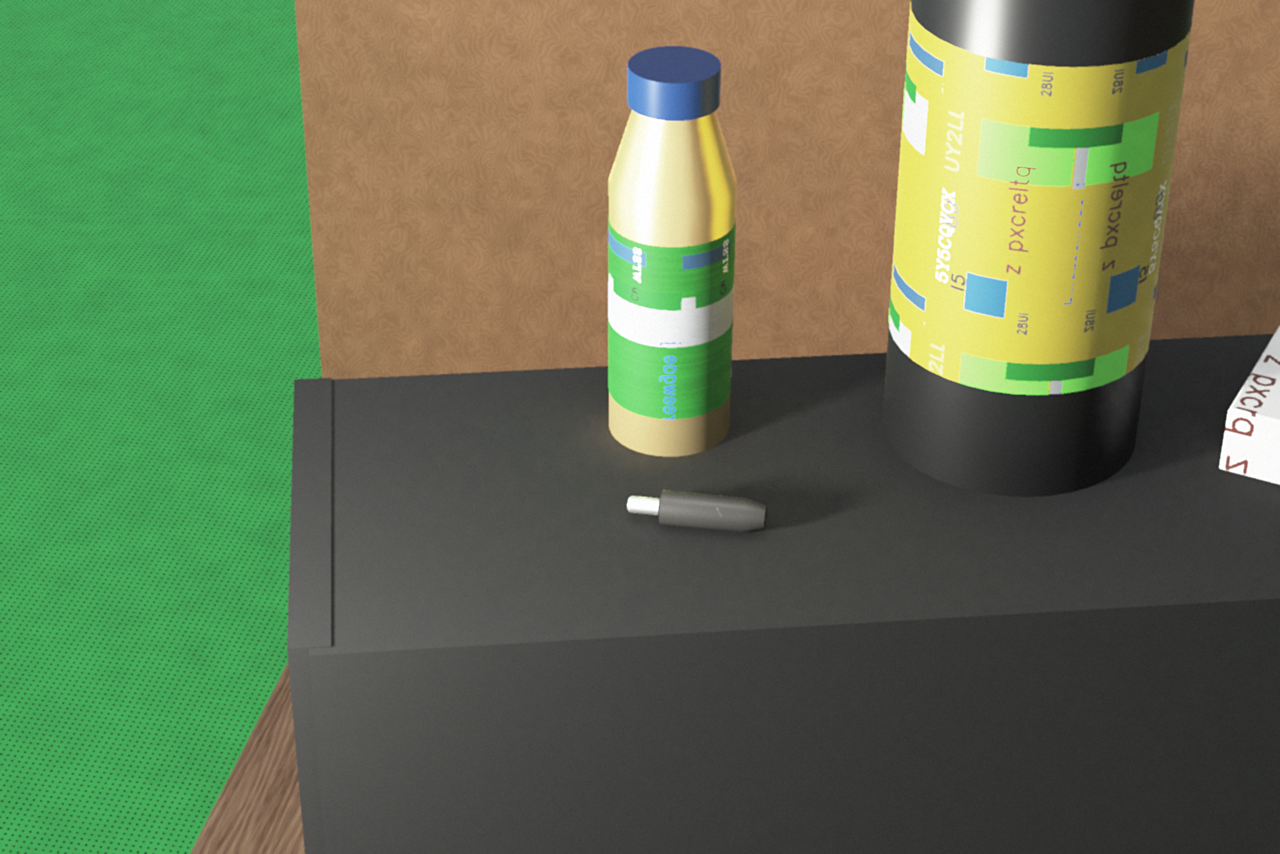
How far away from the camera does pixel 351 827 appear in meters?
0.78

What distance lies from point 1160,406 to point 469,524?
0.25 meters

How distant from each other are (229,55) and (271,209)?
643 millimetres

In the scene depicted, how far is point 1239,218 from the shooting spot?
156.0cm

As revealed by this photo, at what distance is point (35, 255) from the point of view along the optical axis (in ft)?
12.56

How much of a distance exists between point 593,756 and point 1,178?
3.48 m

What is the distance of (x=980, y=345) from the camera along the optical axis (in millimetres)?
792

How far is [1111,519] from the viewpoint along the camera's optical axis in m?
0.81

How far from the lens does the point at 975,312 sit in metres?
0.79

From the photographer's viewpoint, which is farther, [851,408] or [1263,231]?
[1263,231]

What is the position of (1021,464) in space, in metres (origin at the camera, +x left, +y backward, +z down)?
(-0.127, -0.812, 0.012)

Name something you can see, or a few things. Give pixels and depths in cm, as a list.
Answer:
- plug [702, 511]: 79.4 cm

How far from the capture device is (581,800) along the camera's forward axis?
2.569 ft

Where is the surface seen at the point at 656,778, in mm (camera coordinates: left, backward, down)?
(-5, -782, 112)

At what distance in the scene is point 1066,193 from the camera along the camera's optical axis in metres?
0.76

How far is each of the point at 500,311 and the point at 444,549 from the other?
3.008ft

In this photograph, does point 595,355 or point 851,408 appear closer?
point 851,408

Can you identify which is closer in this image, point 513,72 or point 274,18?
point 513,72
